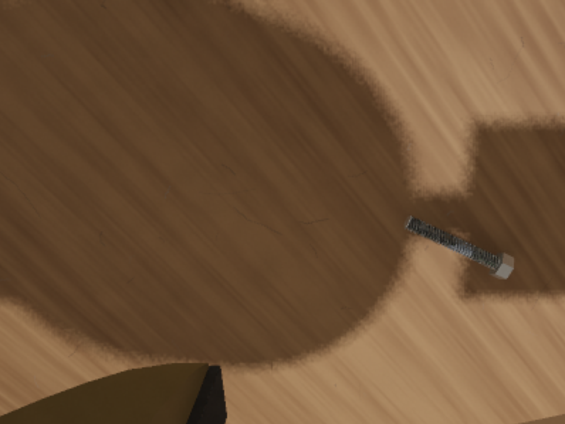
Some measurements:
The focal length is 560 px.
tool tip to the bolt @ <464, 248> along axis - 52 mm
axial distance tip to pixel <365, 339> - 56 mm
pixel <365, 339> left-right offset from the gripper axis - left 19 mm
